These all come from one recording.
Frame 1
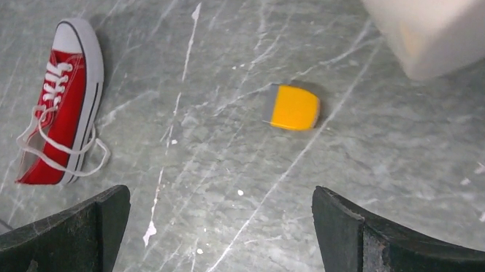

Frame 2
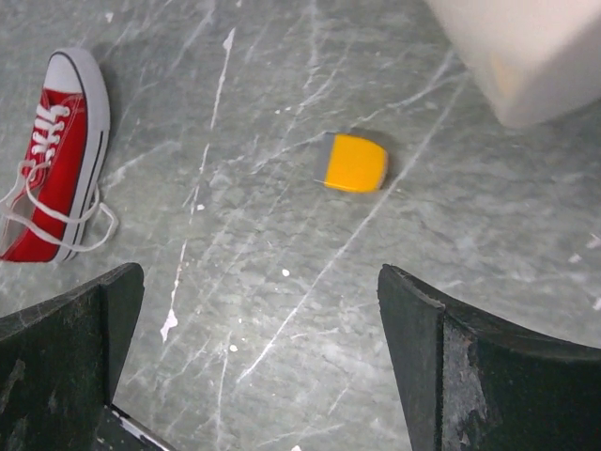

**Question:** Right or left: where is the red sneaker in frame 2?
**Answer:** left

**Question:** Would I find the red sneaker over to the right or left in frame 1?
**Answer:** left

